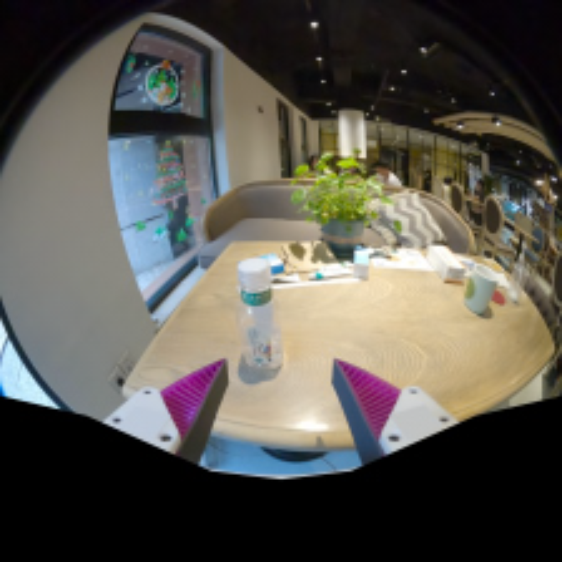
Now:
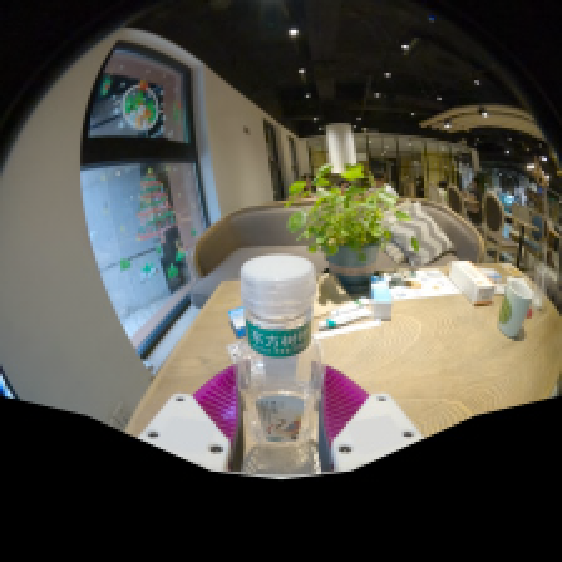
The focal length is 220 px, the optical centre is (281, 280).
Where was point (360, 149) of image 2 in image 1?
[370, 136]
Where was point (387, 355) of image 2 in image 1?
[359, 302]
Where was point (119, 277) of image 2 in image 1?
[135, 236]
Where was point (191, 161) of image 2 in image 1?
[206, 136]
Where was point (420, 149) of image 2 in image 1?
[430, 144]
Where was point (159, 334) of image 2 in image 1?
[166, 291]
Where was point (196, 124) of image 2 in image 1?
[213, 101]
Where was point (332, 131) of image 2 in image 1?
[344, 116]
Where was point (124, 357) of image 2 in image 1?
[133, 310]
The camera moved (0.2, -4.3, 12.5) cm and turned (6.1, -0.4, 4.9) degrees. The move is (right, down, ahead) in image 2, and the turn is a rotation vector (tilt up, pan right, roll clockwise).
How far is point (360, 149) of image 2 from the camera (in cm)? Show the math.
In image 1: (370, 136)
Lens distortion: too large to triangulate
Estimated depth ≈ 504.2 cm
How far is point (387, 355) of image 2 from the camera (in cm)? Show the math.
In image 1: (359, 302)
Lens distortion: too large to triangulate
Estimated depth ≈ 31.3 cm
